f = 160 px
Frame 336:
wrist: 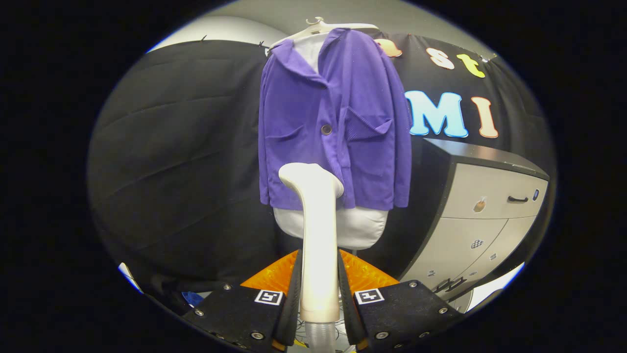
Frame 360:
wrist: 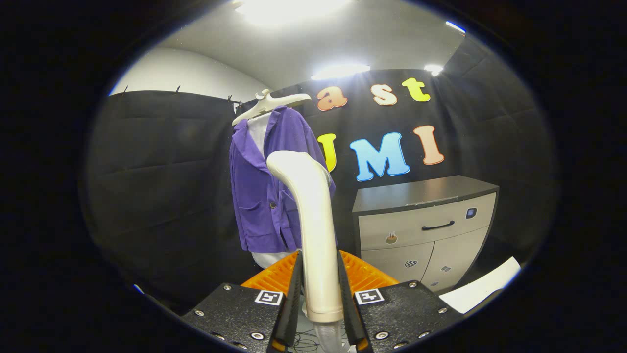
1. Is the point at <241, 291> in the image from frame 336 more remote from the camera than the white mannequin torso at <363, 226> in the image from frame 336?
no
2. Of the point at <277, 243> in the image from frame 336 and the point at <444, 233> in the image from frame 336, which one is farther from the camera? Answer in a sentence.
Ranking the point at <444, 233> in the image from frame 336 and the point at <277, 243> in the image from frame 336 by depth, the farther comes out as the point at <277, 243> in the image from frame 336.
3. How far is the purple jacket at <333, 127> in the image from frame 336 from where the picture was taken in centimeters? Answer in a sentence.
The camera depth at the purple jacket at <333, 127> in the image from frame 336 is 30.9 centimeters.
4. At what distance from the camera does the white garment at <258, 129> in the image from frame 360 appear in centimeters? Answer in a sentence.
The z-distance from the camera to the white garment at <258, 129> in the image from frame 360 is 55.9 centimeters.
